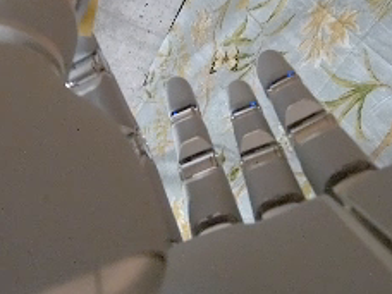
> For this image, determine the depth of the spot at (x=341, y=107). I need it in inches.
21.7 in
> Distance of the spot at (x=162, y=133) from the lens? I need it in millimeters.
896 mm
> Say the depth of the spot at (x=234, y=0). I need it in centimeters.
75.9 cm
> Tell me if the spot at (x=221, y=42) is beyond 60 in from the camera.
nope
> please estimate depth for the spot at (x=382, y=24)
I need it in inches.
20.4 in
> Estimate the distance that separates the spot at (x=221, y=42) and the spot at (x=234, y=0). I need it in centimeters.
7.8 cm
